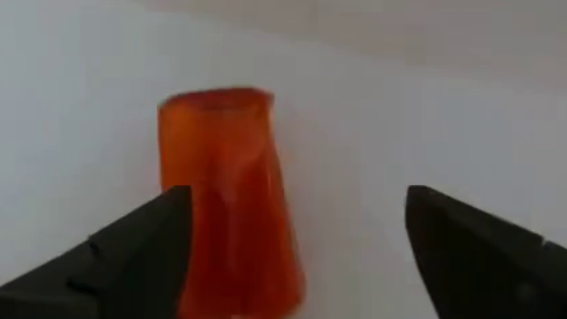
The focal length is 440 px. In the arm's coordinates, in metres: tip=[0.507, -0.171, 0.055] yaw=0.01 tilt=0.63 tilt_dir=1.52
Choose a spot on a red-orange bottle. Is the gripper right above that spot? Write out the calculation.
Red-orange bottle: pixel (225, 214)
Spot straight below the gripper: (287, 209)
Error right in the picture ~ -0.018 m
Error up in the picture ~ -0.003 m
Picture right, in the arm's axes = (cos(yaw), sin(yaw)) = (cos(0.01), sin(0.01)) = (1.000, 0.010)
Picture up, in the arm's axes = (-sin(yaw), cos(yaw)) = (-0.010, 1.000)
Move = error right * picture right + error up * picture up = -0.018 * (1.000, 0.010) + (-0.003) * (-0.010, 1.000) = (-0.018, -0.003) m
New position = tip + move = (0.507, -0.171) + (-0.018, -0.003) = (0.489, -0.174) m
Length of the move = sqrt((-0.018)**2 + (-0.003)**2) = 0.018 m
Lined up (within 0.02 m)? 0.018 < 0.02, so yes
